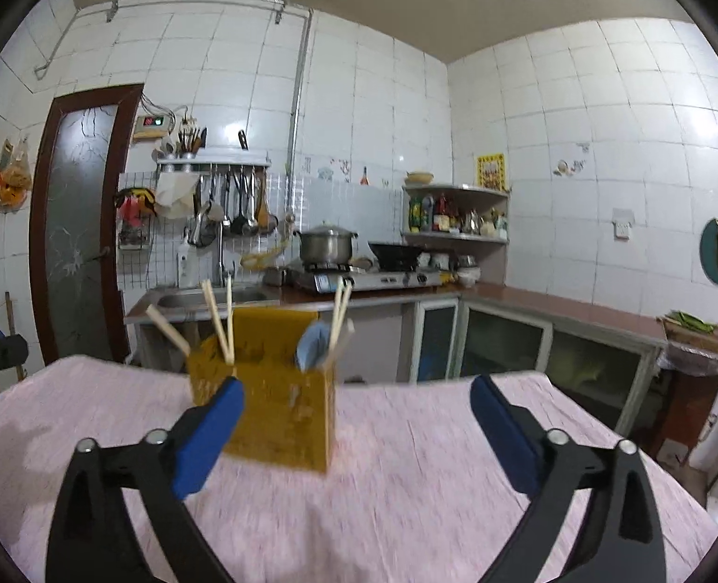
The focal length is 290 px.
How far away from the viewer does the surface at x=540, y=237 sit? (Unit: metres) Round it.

roughly 1.58 m

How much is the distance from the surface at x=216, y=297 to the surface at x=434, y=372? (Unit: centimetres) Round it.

roughly 119 cm

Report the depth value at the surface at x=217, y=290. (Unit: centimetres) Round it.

roughly 123 cm

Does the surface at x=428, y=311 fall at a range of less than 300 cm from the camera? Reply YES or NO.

YES

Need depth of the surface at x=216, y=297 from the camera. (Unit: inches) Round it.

roughly 47 in

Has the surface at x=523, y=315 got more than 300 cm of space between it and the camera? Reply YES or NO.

NO

